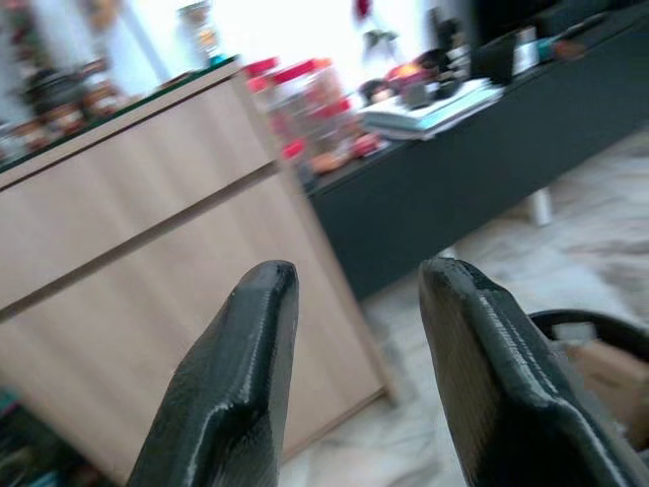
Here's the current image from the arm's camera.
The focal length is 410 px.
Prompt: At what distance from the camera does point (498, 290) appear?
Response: 3.0 in or so.

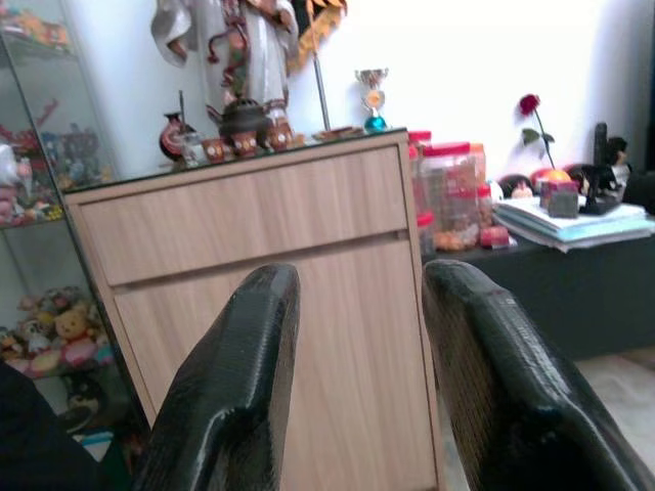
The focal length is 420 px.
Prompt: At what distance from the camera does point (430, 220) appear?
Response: 39.1 in or so.

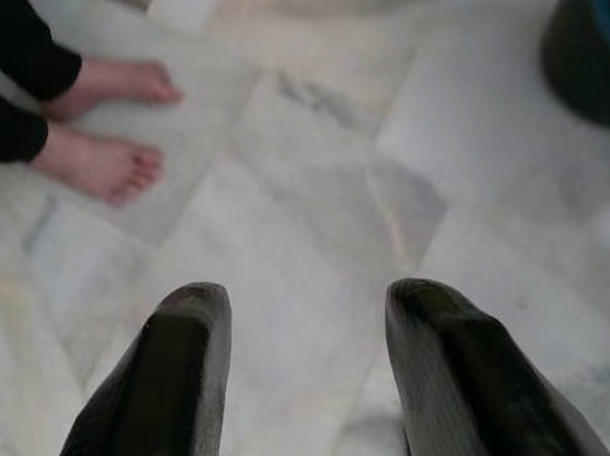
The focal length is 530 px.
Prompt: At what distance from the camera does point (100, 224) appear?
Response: 29.9 in or so.

